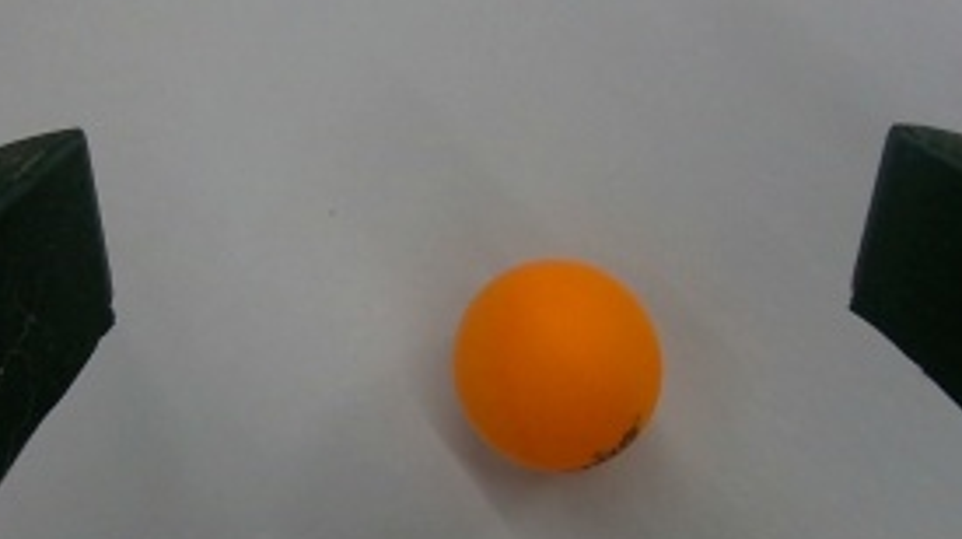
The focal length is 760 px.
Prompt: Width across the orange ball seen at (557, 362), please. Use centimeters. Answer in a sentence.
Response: A gripper closing on the orange ball seen at (557, 362) needs an opening of about 3.6 centimeters.

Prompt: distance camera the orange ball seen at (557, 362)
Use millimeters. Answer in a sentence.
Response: The range from the camera to the orange ball seen at (557, 362) is 131 millimeters.

